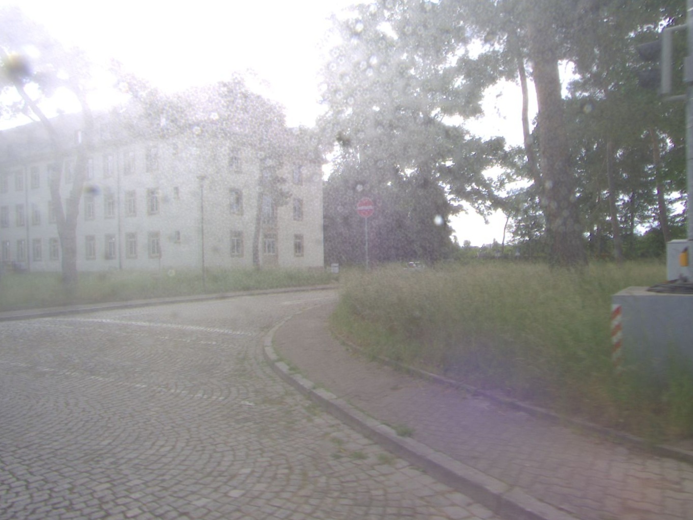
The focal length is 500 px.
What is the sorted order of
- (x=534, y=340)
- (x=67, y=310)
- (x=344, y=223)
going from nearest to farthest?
1. (x=534, y=340)
2. (x=67, y=310)
3. (x=344, y=223)

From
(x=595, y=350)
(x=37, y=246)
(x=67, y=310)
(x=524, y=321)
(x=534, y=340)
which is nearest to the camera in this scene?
(x=595, y=350)

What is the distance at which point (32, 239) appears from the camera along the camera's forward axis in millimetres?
55028

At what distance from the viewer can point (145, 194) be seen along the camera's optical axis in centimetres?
4506

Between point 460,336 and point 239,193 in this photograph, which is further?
point 239,193

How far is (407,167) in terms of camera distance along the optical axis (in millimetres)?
20077

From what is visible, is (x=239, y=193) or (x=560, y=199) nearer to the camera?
(x=560, y=199)

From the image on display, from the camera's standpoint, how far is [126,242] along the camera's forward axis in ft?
153

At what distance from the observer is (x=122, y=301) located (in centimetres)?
2049

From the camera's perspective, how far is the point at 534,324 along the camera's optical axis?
5.49m

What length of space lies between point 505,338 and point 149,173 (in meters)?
43.9

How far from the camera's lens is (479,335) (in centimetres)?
645

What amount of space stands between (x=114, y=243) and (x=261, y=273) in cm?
2310

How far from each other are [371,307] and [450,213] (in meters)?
11.2

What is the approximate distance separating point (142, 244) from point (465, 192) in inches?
1351

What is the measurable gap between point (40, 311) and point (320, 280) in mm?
17620

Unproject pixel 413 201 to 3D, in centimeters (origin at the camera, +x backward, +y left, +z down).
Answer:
(-2051, -277, -232)

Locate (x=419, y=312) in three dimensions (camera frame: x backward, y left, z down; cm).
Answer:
(-747, -110, 75)

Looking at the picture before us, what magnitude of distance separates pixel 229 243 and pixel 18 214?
2727 cm

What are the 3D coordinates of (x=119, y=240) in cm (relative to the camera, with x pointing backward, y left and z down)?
(-4718, 2006, -167)

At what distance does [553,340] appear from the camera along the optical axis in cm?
459

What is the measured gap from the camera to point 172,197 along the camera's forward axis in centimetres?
4319

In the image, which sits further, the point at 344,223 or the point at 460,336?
the point at 344,223
